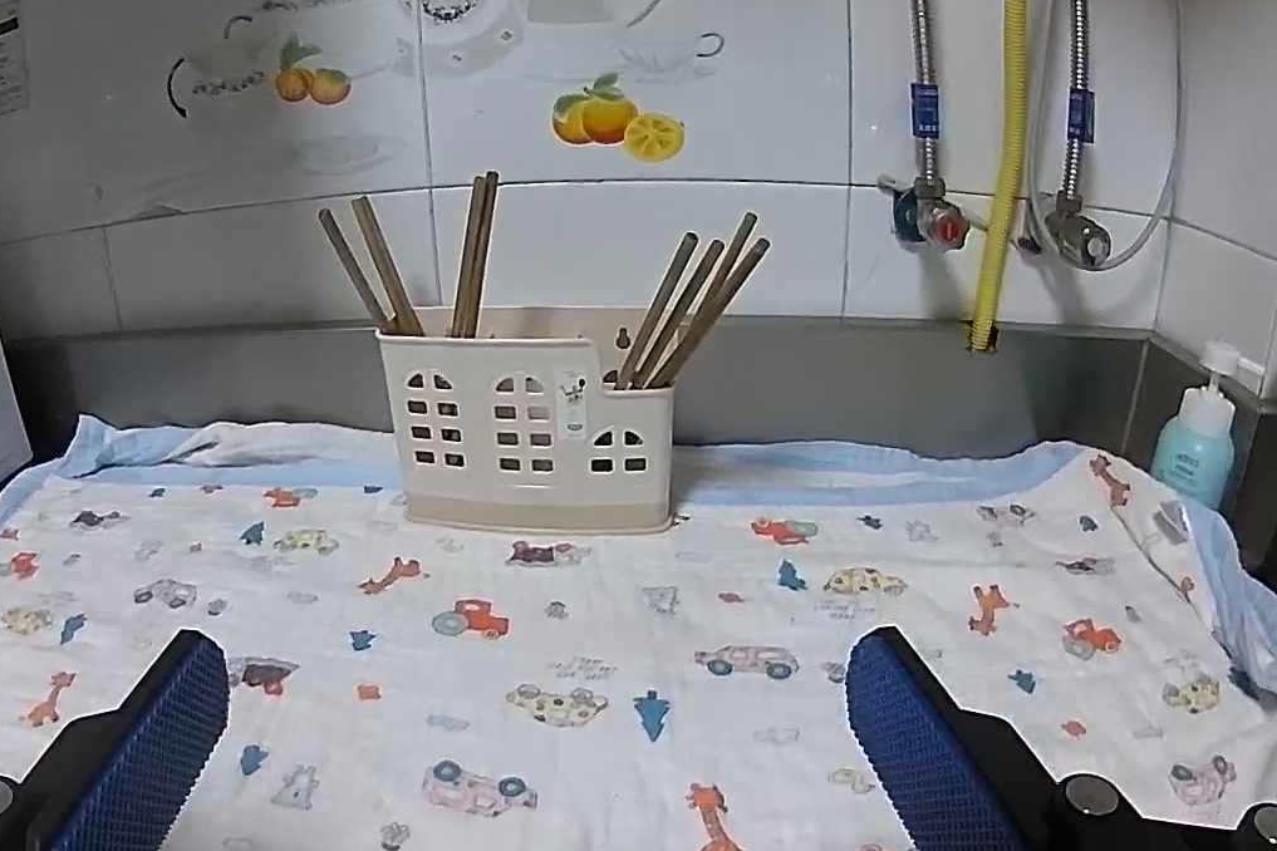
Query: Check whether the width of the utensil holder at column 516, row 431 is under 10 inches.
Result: Yes
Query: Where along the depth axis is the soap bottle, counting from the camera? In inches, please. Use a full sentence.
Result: Seen from the camera, the soap bottle lies at a depth of 16.1 inches.
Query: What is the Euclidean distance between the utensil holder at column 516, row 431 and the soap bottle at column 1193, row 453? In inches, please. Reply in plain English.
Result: Straight-line distance, the utensil holder at column 516, row 431 to the soap bottle at column 1193, row 453: 19.8 inches.
